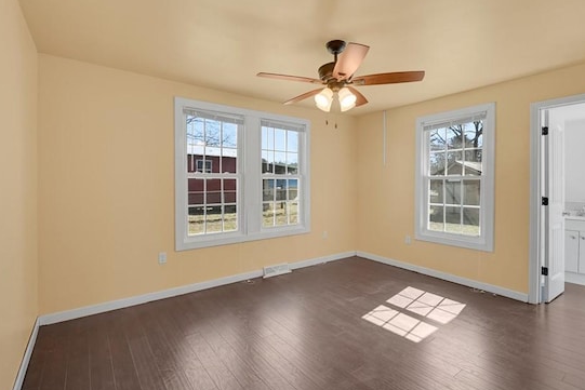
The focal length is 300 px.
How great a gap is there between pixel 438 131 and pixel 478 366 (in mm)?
3121

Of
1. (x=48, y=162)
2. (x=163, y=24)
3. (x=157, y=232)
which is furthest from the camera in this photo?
(x=157, y=232)

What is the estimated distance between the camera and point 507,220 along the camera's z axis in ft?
11.7

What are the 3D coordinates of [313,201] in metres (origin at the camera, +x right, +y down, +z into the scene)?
(0.33, 0.10, 4.85)

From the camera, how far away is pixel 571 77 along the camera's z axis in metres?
3.02

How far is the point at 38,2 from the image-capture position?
74.7 inches

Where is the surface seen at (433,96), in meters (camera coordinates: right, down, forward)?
(1.94, -1.37, 4.09)

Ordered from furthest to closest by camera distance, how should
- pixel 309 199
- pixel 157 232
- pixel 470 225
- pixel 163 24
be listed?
pixel 309 199 → pixel 470 225 → pixel 157 232 → pixel 163 24

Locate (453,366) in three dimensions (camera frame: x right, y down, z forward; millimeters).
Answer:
(1176, 1252, 2233)

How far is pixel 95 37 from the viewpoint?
2367mm

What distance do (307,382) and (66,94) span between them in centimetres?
328

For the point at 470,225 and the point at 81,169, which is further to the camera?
the point at 470,225

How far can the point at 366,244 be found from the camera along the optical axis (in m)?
5.30

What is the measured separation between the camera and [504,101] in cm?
351

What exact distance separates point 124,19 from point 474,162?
4140 millimetres

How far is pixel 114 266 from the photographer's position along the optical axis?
3113 mm

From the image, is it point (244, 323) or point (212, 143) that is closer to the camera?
point (244, 323)

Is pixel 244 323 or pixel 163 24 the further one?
pixel 244 323

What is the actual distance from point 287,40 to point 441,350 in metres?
2.82

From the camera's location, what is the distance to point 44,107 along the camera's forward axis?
270cm

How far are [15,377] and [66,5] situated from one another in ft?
8.01

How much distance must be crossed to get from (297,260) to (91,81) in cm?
351

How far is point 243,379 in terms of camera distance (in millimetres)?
2069
